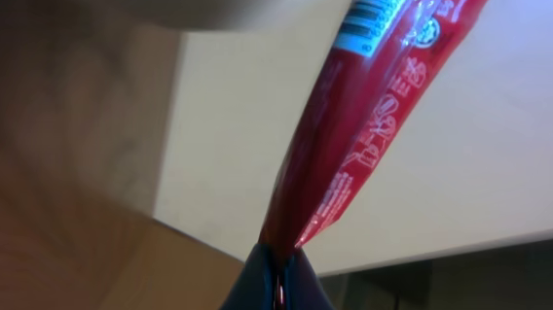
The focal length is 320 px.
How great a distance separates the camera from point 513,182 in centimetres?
24.0

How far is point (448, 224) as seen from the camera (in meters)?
0.32

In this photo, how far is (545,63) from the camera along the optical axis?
163 mm

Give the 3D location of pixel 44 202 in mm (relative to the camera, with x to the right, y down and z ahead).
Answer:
(-118, 24, 158)

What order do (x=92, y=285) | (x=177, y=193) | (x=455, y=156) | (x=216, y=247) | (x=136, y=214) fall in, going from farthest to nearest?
1. (x=216, y=247)
2. (x=177, y=193)
3. (x=136, y=214)
4. (x=92, y=285)
5. (x=455, y=156)

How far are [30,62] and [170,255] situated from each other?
679 millimetres

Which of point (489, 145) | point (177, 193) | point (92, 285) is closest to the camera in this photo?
point (489, 145)

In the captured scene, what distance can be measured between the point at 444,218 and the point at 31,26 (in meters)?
0.34

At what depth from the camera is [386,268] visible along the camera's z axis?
0.49 metres

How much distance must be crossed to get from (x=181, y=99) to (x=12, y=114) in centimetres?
20.1

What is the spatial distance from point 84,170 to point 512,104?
0.849 ft

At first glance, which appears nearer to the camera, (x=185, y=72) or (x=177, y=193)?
(x=185, y=72)

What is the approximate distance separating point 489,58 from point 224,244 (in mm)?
630

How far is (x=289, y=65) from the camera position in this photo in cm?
22.1

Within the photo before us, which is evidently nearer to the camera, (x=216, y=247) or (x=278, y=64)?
(x=278, y=64)

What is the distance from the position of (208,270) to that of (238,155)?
1.541ft

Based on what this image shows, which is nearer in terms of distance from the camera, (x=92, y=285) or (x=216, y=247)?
(x=92, y=285)

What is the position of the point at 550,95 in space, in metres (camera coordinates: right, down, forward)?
(0.153, -0.033, 0.176)

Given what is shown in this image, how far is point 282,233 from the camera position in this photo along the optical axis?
3.67 inches

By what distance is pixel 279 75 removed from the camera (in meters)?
0.23

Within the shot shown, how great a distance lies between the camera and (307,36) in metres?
0.20

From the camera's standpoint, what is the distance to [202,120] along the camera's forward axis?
1.041 ft

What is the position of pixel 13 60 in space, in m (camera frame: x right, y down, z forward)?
(-0.078, -0.028, 0.091)
